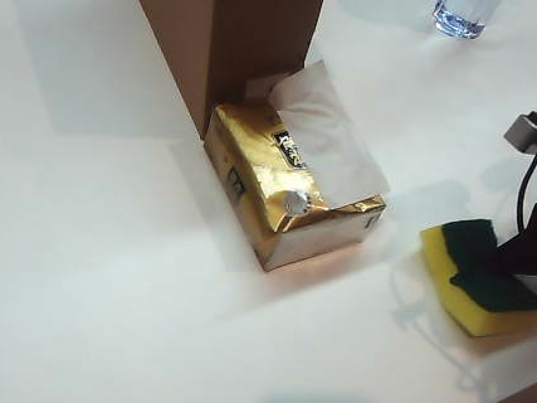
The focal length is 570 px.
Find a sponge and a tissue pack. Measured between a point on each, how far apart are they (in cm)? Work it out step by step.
Sponge: pixel (489, 304), depth ≈ 45.9 cm
Tissue pack: pixel (291, 226), depth ≈ 43.1 cm
Offset across the image ≈ 17.3 cm
Depth offset = 45.9 − 43.1 = 2.8 cm
Distance = √(offset across the image² + depth offset²) = √(17.3² + 2.8²) = 17.5 cm
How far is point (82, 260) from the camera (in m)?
0.45
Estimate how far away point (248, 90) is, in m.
0.49
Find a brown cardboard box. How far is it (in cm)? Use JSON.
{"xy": [232, 5], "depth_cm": 40.7}
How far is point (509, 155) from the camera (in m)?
0.58
